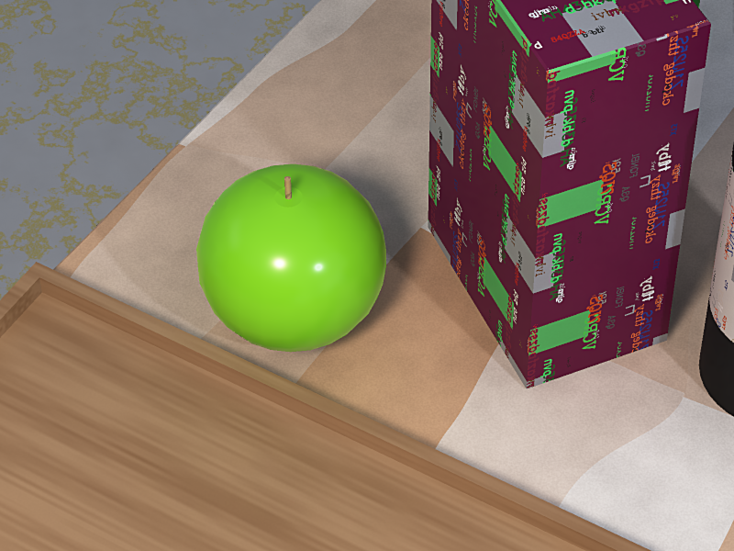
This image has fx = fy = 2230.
1. quick q: the surface at <58, 112> farther from cam than the box @ <564, 168>?
Yes
2. quick q: the surface at <728, 380> farther from cam than the surface at <147, 134>?
No
3. the camera and the surface at <436, 529> less than 10 inches apart?
No
